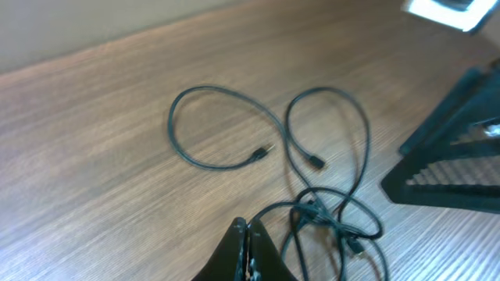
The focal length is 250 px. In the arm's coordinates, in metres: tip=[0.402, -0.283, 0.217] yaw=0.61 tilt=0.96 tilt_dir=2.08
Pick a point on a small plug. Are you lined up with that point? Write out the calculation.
Small plug: pixel (261, 152)
Where the gripper would land if lowered straight down: (221, 261)
Offset right in the image ≈ 0.047 m
Offset up in the image ≈ 0.139 m
Image right, in the arm's axes = (cos(yaw), sin(yaw)) = (cos(0.61), sin(0.61)) = (0.820, 0.573)
Image up, in the arm's axes = (-sin(yaw), cos(yaw)) = (-0.573, 0.820)
Move = offset right × image right + offset up × image up = 0.047 × (0.820, 0.573) + 0.139 × (-0.573, 0.820) = (-0.041, 0.141) m
New position = tip + move = (0.402, -0.283) + (-0.041, 0.141) = (0.361, -0.142) m
Length of the move = √((-0.041)² + 0.141²) = 0.147 m
Lined up (within 0.02 m)? 0.147 ≥ 0.02, so no
